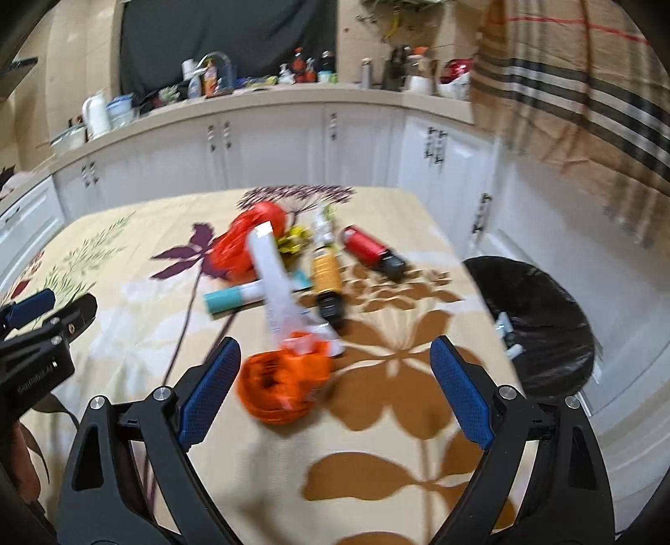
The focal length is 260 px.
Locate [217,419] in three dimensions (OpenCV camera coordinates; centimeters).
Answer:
(-7.1, 8.9, 12.4)

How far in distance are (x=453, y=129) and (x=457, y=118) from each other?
0.067m

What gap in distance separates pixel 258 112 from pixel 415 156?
0.653 meters

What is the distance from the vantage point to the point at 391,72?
1.072 meters

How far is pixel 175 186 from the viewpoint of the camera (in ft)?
3.160

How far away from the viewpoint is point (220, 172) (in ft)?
3.220

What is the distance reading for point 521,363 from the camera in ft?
1.036

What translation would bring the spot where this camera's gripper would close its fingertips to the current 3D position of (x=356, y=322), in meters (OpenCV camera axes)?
(0.013, 0.001, 0.058)

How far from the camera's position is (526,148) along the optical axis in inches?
13.70

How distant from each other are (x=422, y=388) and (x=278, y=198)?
307 millimetres

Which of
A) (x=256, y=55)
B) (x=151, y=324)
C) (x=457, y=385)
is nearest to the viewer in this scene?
(x=457, y=385)

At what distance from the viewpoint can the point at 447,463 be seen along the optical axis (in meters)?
0.104

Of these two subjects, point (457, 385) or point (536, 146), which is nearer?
point (457, 385)

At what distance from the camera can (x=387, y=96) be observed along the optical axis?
0.871 meters

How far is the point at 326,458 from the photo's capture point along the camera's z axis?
0.111m

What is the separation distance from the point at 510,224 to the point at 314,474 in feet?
2.025

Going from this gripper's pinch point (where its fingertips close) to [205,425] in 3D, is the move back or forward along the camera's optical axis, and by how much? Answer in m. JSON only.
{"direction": "back", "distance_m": 0.060}

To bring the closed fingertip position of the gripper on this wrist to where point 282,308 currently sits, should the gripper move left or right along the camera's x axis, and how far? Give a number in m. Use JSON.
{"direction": "left", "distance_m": 0.035}

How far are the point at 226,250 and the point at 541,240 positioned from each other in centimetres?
56.0

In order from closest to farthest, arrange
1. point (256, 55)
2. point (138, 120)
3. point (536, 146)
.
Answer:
point (536, 146), point (138, 120), point (256, 55)

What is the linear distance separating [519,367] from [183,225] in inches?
21.26

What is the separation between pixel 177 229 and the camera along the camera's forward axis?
29.1cm

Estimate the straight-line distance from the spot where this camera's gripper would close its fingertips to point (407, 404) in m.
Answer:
0.061

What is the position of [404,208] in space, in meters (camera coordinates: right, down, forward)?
(0.091, -0.082, 0.331)

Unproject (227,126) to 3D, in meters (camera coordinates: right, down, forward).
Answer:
(-0.442, -0.582, 0.861)

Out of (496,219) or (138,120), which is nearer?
(496,219)

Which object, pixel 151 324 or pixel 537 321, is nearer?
pixel 151 324
